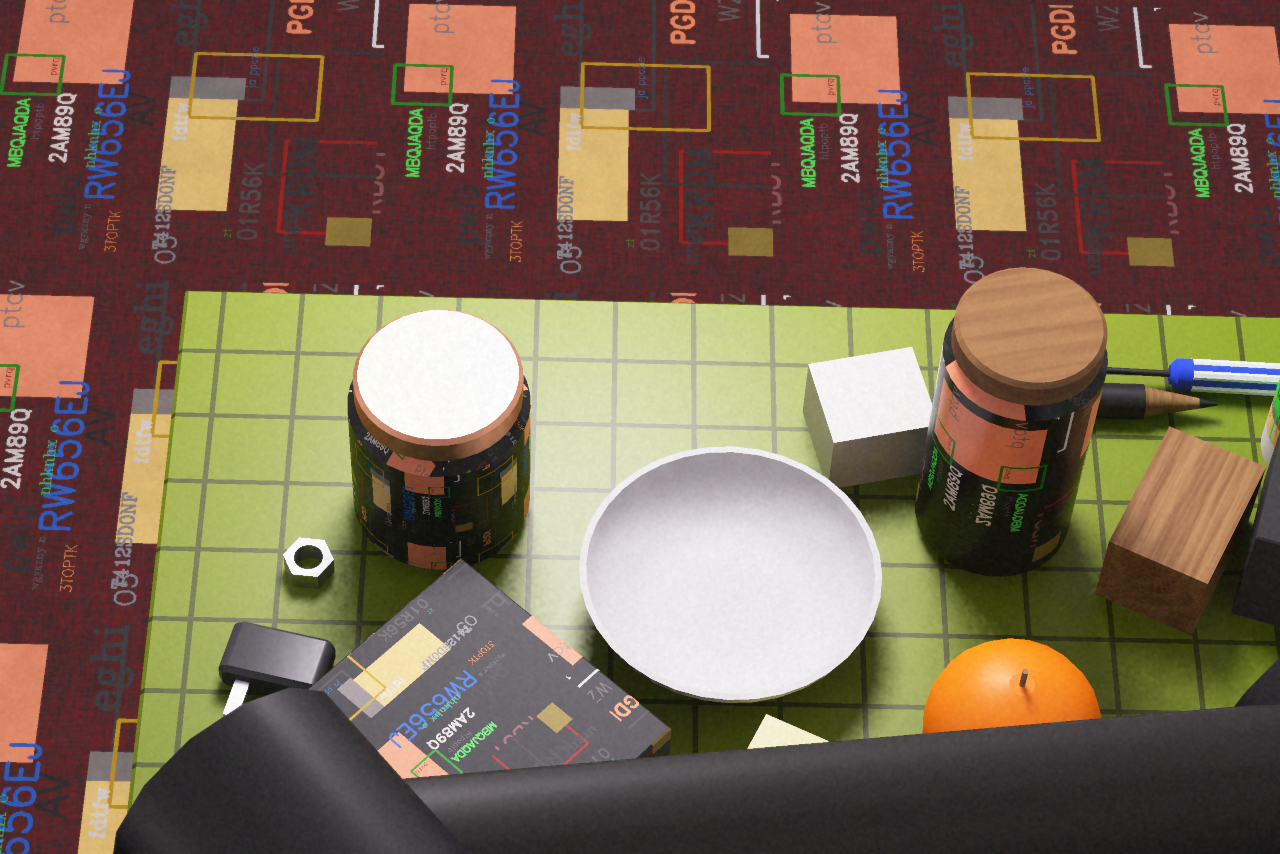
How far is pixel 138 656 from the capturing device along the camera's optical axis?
2267mm

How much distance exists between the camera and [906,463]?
1469mm

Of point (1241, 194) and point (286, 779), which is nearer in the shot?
point (286, 779)

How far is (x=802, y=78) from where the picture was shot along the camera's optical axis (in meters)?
2.60

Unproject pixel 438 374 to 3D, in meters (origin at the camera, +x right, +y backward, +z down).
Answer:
(-0.085, -1.382, -0.022)

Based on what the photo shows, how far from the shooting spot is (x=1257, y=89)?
2.61 meters

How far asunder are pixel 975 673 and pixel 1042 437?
0.10 m

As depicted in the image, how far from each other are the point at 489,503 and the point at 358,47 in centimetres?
125.7

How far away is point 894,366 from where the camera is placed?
4.815ft

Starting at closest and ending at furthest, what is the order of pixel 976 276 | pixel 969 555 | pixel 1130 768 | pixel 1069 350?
pixel 1130 768 → pixel 1069 350 → pixel 969 555 → pixel 976 276

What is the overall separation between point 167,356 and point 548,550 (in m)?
1.02

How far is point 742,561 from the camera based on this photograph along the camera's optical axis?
1.44 m

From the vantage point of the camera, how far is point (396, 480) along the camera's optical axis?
54.50 inches

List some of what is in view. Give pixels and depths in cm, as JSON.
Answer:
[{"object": "jar", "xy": [439, 439], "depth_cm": 136.2}, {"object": "block", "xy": [867, 416], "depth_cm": 145.1}]

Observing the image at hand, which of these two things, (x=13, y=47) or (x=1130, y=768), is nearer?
(x=1130, y=768)

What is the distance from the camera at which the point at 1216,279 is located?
2493mm

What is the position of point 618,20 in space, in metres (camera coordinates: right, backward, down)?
(-0.017, -2.631, -0.326)

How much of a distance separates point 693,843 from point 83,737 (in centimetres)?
143.1
